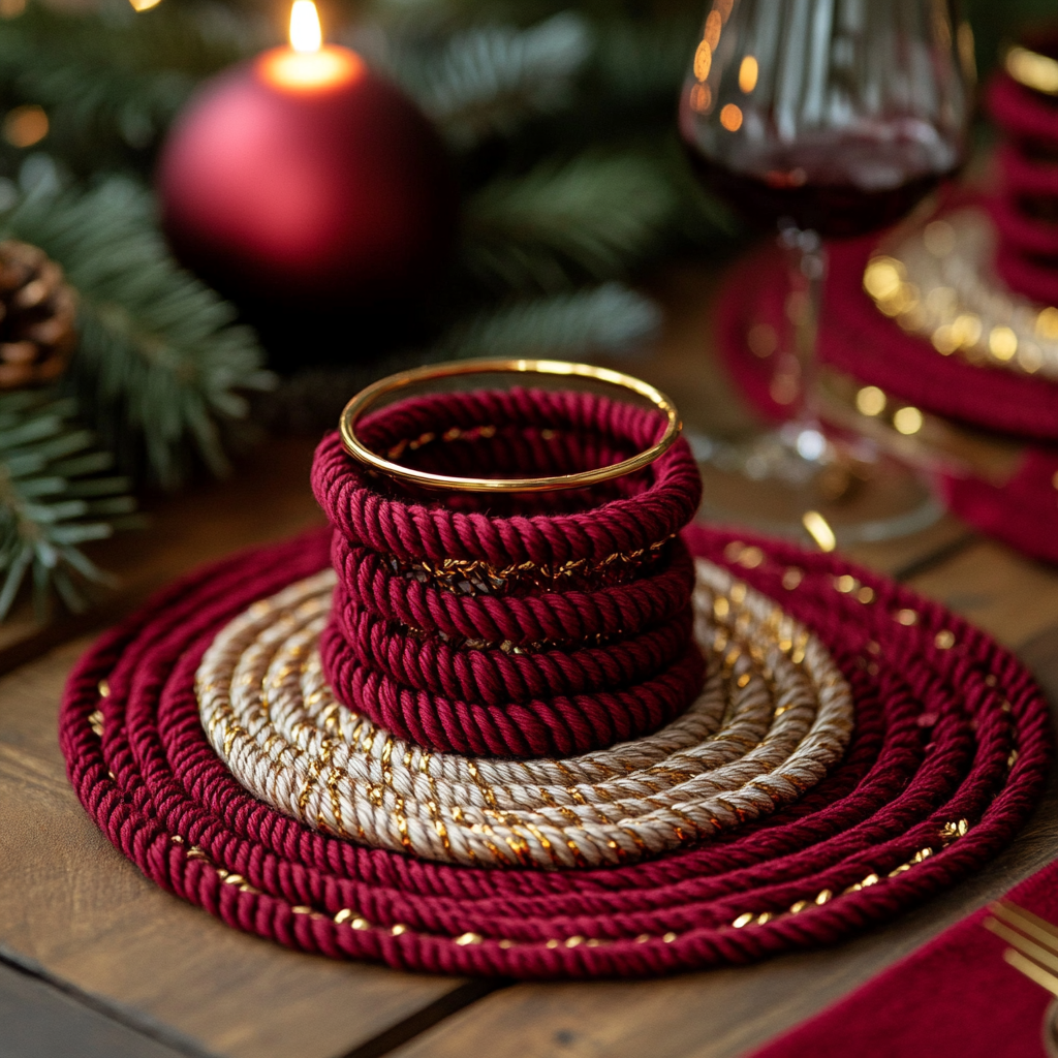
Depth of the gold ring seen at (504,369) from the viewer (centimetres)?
46.9 centimetres.
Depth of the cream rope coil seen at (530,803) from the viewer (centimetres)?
41.5 centimetres.
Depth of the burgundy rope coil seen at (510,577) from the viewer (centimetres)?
42.1 centimetres.
